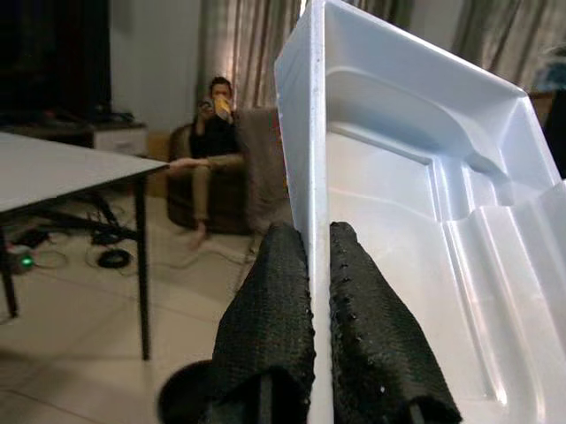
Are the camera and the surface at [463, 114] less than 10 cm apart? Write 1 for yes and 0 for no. 0
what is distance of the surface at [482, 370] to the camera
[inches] 5.5 in.
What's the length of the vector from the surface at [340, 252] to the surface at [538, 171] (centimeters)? 15.4 cm.
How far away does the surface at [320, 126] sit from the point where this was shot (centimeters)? 9.1 cm.
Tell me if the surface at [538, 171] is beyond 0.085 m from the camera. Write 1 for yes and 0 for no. 1
